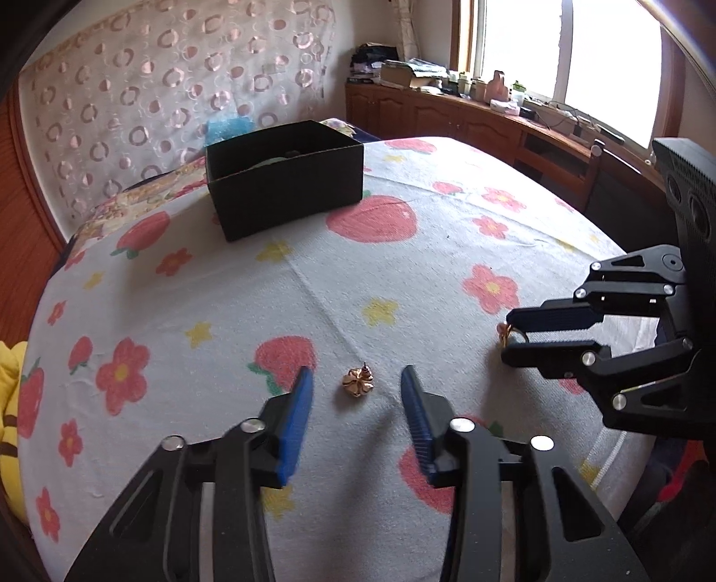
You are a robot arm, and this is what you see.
Depth comparison between the strawberry-and-flower cloth located at [402, 278] and the spot at pixel [499, 137]: which is farther?

The spot at pixel [499, 137].

From where this photo was taken, how far away is the small gold flower-shaped earring located at [358, 383]? Spell it out.

One hundred twenty-eight millimetres.

Which is at a greater distance from the camera, the black box located at [286, 177] or the spot at pixel [297, 224]?

The spot at pixel [297, 224].

Is the spot at pixel [383, 151] farther from the camera than the spot at pixel [397, 510], or is it the other way around?

The spot at pixel [383, 151].

How far does the camera sit from the spot at pixel [164, 351]? Spell it out.

One hundred thirty-nine millimetres.

Taking depth into account, what's the distance between the black box located at [286, 177] and the small gold flower-shaped earring located at [358, 383]? Spell it out.

One hundred fifty-five millimetres.

Q: distance between the strawberry-and-flower cloth located at [402, 278] and the spot at pixel [201, 210]? Spell it out.

Two hundred seventeen millimetres.

For this image, determine the depth of the spot at pixel [201, 210]. Spell it out.

Two hundred forty-one millimetres.

